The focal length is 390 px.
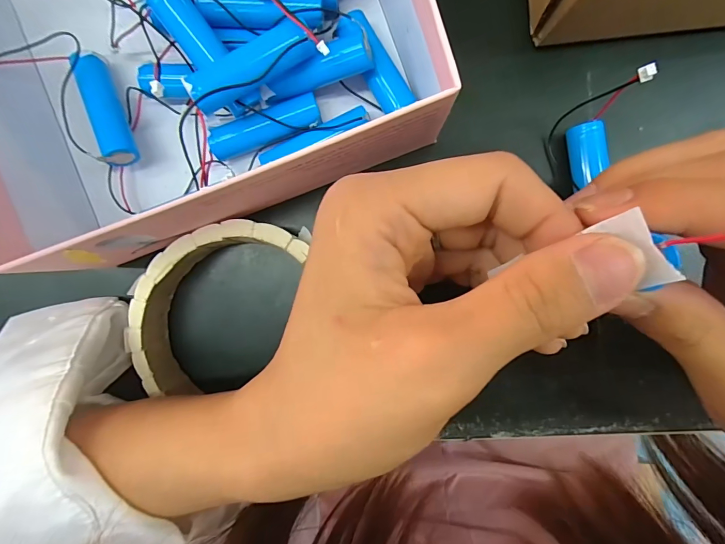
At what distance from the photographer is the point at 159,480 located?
11.6cm

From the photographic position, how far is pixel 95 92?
0.163 meters

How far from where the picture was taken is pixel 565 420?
0.174 meters

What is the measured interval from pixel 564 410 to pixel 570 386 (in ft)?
0.036

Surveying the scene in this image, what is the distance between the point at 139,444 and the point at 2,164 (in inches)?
4.54

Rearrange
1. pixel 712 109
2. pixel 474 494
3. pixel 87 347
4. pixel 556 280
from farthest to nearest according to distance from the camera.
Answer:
pixel 474 494 > pixel 712 109 > pixel 87 347 > pixel 556 280

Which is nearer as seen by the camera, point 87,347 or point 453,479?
point 87,347

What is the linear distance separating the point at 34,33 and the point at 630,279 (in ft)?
0.857

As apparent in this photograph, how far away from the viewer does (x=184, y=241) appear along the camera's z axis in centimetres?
16.2

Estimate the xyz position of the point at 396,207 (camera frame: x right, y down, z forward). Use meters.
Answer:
(0.008, -0.016, 0.092)

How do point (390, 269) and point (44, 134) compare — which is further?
point (44, 134)

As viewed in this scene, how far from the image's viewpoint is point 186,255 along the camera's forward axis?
163 mm

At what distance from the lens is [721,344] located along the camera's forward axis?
0.097m

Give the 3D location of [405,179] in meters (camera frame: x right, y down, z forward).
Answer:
(0.010, -0.022, 0.093)

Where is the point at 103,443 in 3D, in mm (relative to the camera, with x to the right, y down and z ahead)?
(-83, 55, 124)

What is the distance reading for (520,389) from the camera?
176mm

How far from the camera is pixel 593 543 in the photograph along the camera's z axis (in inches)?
6.76

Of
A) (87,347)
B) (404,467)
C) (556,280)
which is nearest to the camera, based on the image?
(556,280)

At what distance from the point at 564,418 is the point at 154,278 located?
0.624ft

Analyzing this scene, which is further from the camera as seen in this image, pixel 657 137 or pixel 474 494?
pixel 474 494

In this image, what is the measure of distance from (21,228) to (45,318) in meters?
0.047

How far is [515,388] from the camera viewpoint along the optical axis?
0.578ft
